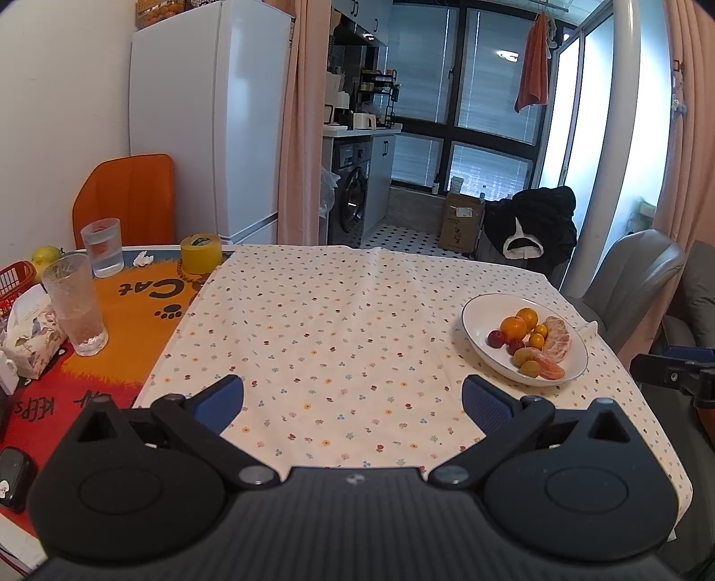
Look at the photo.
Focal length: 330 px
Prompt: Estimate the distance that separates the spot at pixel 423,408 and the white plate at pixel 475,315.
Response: Looks like 187 mm.

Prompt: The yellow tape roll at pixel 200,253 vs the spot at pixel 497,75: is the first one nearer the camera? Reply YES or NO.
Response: YES

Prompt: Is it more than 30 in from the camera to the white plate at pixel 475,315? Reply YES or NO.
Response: NO

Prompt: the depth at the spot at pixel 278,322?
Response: Close to 454 mm.

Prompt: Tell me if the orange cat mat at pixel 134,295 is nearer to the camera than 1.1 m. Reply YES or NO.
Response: YES

